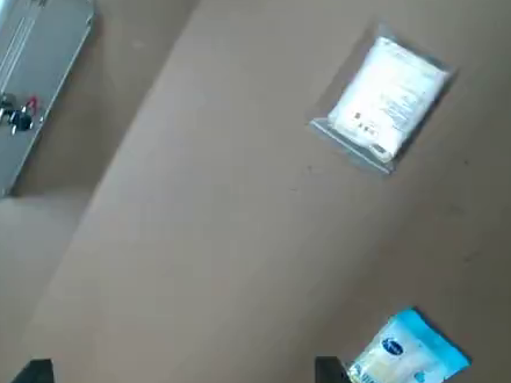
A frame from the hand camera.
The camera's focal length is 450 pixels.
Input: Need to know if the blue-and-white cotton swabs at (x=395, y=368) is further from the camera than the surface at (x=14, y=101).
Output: Yes.
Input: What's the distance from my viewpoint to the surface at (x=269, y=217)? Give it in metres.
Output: About 0.492 metres.
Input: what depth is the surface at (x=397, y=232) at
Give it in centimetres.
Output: About 48.8 centimetres.
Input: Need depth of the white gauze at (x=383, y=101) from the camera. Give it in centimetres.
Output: About 44.6 centimetres.
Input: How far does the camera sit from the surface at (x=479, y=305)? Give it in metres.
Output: About 0.498 metres.
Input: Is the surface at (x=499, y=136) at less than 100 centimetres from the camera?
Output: Yes.
